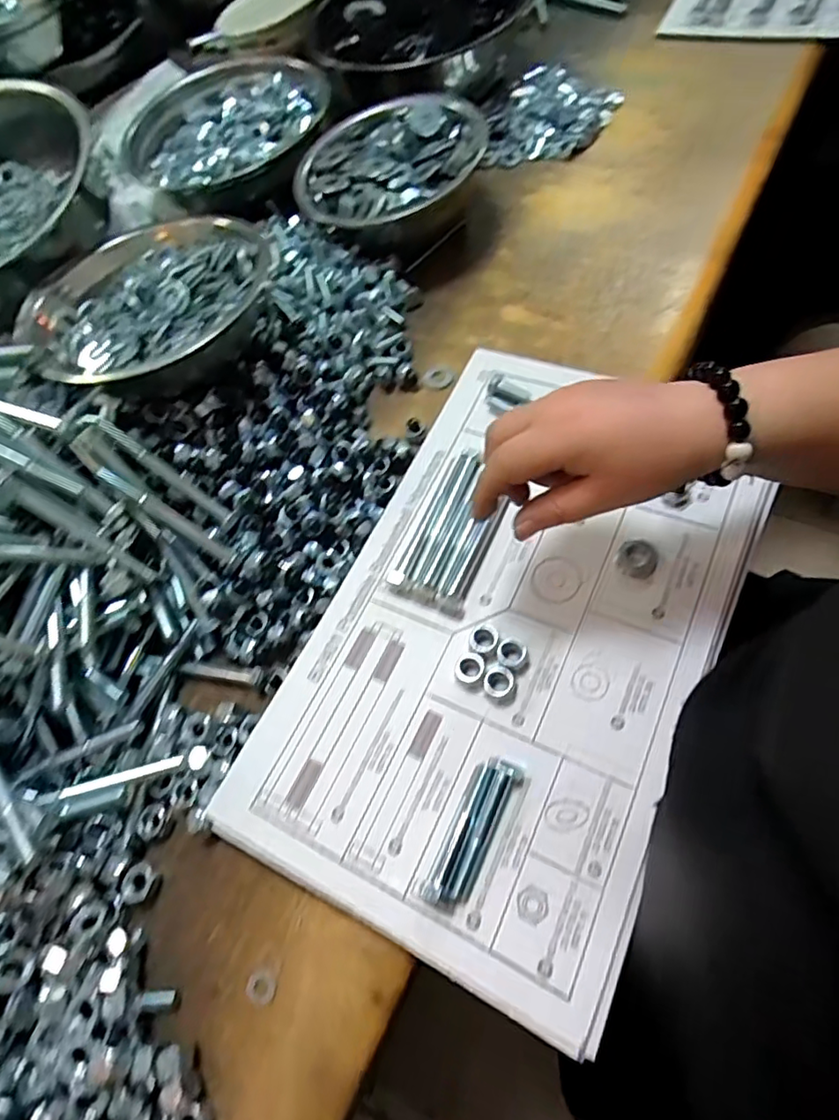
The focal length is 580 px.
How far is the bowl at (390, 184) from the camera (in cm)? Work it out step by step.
Endpoints: (293, 176), (475, 176)
True span ≈ 16.8 cm
Span in the image = 475 − 293 = 182 px
Depth = focal length × true span ÷ span in the image = 580 × 16.8 ÷ 182 = 53.5 cm
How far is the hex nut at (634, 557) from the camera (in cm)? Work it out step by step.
Endpoints: (615, 559), (658, 559)
True span ≈ 2.7 cm
Span in the image = 658 − 615 = 43 px
Depth = focal length × true span ÷ span in the image = 580 × 2.7 ÷ 43 = 36.4 cm
